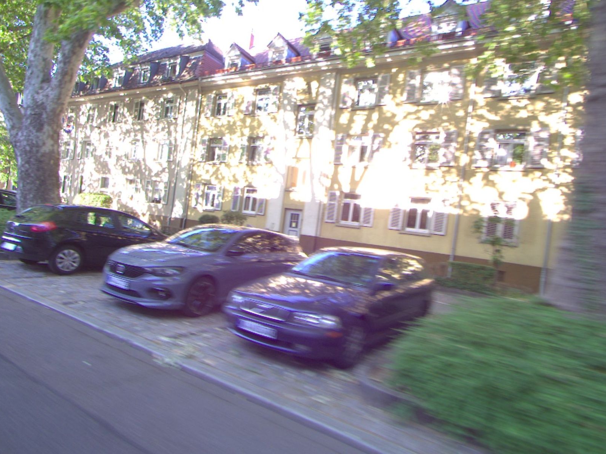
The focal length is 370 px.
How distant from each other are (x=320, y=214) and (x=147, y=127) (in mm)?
16396

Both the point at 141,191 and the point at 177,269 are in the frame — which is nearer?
the point at 177,269

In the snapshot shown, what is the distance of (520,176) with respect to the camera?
14.9m

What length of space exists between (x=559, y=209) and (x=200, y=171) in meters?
20.1

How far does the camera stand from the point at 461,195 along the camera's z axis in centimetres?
1603

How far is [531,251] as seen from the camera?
14.5 meters

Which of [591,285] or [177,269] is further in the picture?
[177,269]

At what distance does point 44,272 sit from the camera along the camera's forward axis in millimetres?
8166

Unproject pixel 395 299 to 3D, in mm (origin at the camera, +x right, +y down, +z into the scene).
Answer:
(1322, 995, 5297)

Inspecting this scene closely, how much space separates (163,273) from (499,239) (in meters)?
10.9

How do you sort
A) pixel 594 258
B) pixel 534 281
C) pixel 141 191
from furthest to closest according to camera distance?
pixel 141 191 > pixel 534 281 > pixel 594 258

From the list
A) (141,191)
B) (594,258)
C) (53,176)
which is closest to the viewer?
(594,258)

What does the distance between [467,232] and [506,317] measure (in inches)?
499

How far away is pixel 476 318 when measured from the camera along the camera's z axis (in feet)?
12.8

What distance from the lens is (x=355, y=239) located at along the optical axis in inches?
734

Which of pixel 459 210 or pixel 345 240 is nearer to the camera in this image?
pixel 459 210

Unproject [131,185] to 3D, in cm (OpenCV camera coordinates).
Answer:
(-1309, -300, 2902)

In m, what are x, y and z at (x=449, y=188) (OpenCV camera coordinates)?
(6.49, -1.64, 16.38)

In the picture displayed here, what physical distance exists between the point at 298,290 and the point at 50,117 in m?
10.4

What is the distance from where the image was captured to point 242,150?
75.9ft

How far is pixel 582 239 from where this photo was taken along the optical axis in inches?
161

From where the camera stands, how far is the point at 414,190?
679 inches

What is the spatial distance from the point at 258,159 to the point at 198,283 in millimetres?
17821
